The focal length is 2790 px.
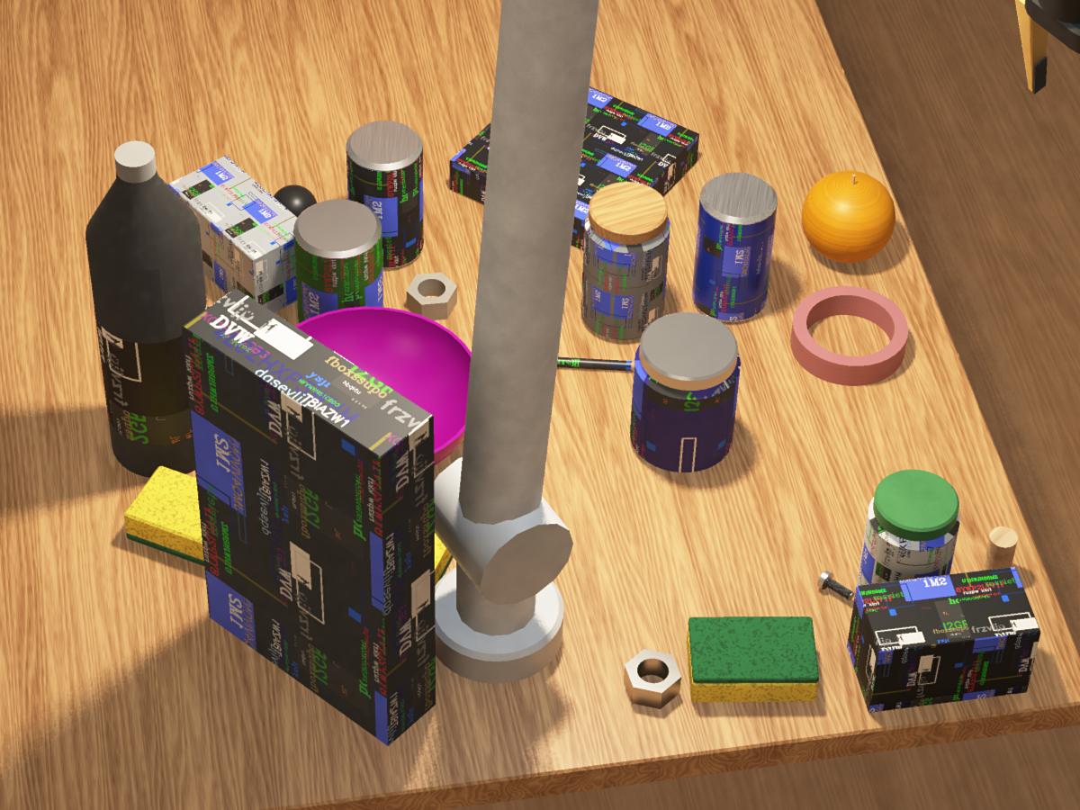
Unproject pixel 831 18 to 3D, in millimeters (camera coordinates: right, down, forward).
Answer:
(415, -550, 3970)

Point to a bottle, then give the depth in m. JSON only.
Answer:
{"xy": [145, 310], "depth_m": 2.149}

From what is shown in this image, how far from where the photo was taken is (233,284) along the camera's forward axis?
241.7cm

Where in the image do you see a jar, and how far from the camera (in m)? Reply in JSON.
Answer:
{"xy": [685, 392], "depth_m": 2.233}

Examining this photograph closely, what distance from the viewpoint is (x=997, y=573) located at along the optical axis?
213.4 centimetres

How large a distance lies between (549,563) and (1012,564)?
0.407 metres

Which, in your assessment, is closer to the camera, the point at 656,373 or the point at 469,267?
the point at 656,373

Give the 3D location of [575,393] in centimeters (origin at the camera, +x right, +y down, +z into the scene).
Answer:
(3.0, -1.0, 236.4)

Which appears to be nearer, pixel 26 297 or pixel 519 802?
pixel 26 297

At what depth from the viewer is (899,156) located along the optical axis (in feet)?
12.342

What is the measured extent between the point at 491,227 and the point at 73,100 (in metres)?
0.875

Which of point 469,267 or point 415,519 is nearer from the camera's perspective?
point 415,519

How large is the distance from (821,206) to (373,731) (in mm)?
657

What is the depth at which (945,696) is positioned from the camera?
6.994 ft

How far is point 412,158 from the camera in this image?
94.05 inches

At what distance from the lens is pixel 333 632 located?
80.90 inches

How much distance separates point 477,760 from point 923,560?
374 mm

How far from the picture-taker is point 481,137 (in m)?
2.540

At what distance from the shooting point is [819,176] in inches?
101.07
